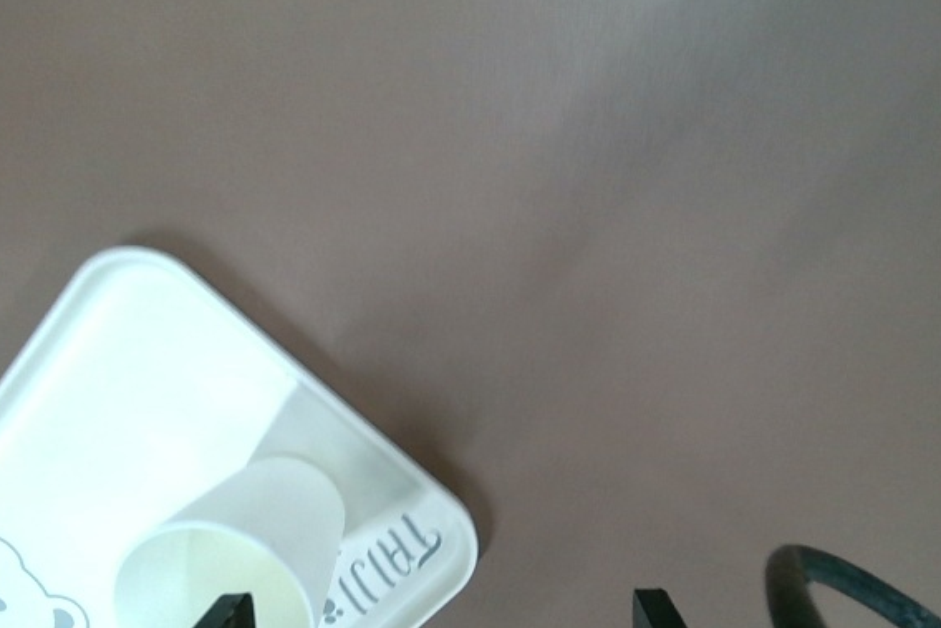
Prompt: Suppose the arm on whichever side of the frame is closer handles the cup. Is that the left-side arm?
Response: yes

Prompt: If the gripper is at the image centre, which way, right or left, must it move in the image to reach the cup?
Response: left

